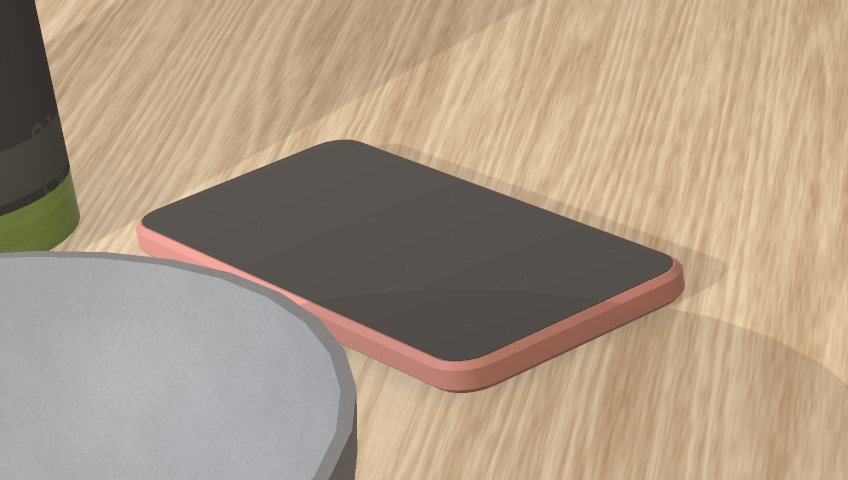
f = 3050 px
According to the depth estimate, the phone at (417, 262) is 757 mm from the camera.
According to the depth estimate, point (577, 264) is 740 mm from the camera.
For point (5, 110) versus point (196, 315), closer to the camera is point (196, 315).
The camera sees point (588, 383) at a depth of 698 mm.
